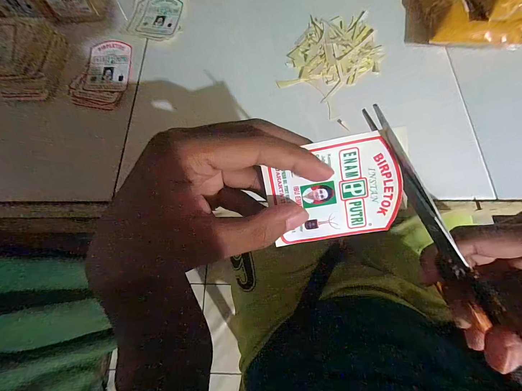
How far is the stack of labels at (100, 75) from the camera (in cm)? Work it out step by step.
Edge pixels: (104, 40), (104, 110)
Real size ≈ 8.4 cm
Size in pixels = 110 - 40 = 70 px
Focal length ≈ 250 px
Distance = focal length * real size / size in pixels = 250 * 8.4 / 70 = 30.0 cm
